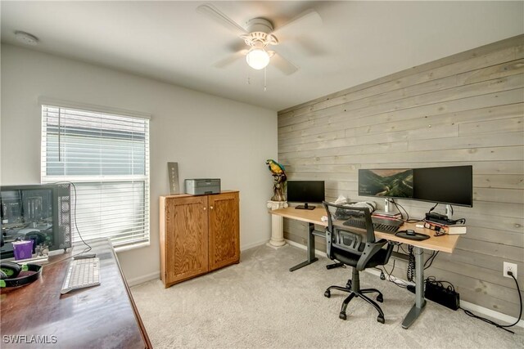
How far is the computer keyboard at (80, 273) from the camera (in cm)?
122.9
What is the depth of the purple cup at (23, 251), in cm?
141.0
